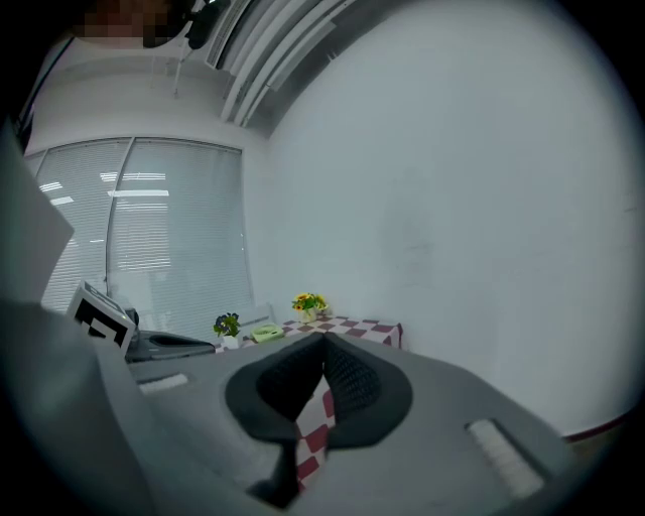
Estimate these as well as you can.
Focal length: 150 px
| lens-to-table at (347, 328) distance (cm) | 63.5 |
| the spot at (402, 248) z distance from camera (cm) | 56.0 |
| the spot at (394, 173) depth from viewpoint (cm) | 55.2 |
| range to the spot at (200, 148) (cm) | 96.8 |
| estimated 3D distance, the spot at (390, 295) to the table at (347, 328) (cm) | 23.5 |
